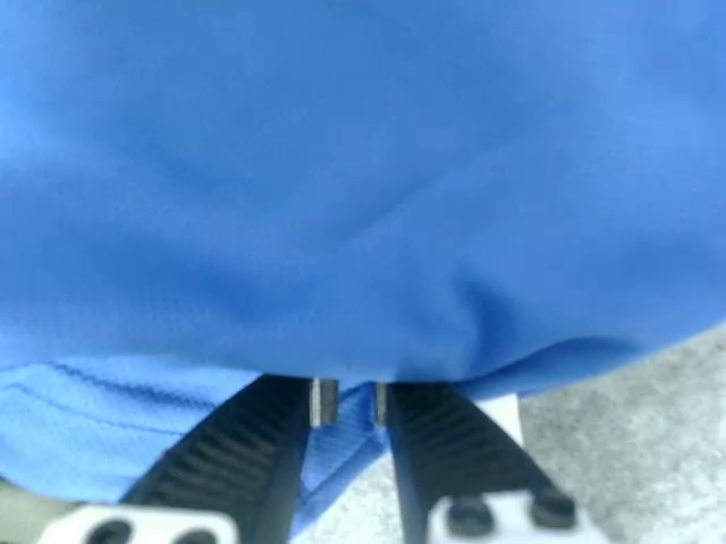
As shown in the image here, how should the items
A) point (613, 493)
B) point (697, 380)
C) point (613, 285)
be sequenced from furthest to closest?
point (613, 493)
point (697, 380)
point (613, 285)

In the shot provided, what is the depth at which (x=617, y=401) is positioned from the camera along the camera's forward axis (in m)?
0.131

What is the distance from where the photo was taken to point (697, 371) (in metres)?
0.126

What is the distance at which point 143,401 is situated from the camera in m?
0.118

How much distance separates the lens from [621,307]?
4.30 inches

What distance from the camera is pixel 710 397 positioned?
0.131 m

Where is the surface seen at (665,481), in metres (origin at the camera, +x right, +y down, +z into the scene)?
(0.087, 0.060, 0.147)

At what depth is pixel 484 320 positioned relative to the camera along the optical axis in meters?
0.111

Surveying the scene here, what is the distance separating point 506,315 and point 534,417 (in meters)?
0.039

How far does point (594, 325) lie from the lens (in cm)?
11.1

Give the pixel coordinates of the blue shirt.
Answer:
(363, 204)

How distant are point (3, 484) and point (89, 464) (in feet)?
0.086

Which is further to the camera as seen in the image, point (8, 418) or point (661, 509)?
point (661, 509)

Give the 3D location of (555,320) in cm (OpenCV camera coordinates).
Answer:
(4.2, 1.0, 11.0)

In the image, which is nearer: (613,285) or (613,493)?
(613,285)

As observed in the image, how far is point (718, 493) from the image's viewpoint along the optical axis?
0.152 m

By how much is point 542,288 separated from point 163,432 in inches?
3.60

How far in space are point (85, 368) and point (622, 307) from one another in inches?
4.64
